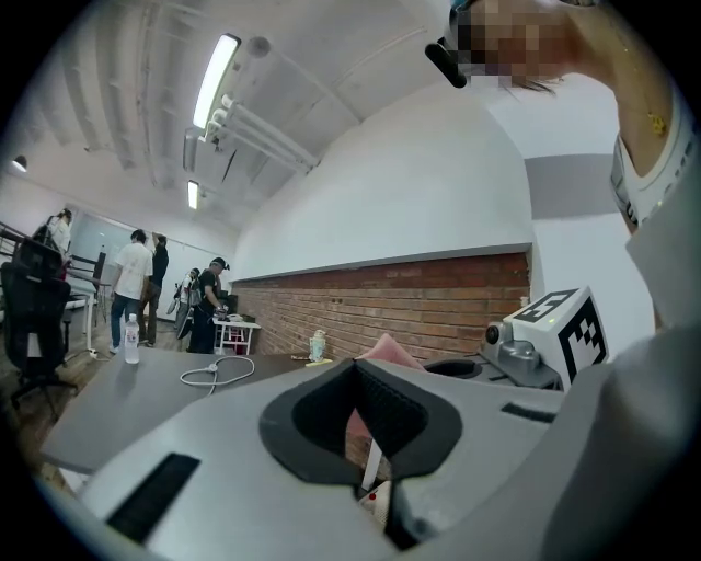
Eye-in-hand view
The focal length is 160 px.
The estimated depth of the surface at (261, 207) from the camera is one hundred thirty-four inches.
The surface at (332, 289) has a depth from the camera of fifty-one inches.
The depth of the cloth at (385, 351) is five inches.
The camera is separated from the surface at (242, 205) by one hundred thirty-six inches.
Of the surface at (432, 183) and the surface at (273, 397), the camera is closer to the surface at (273, 397).
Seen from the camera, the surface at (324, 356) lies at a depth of forty-seven inches.
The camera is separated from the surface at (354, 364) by four inches.
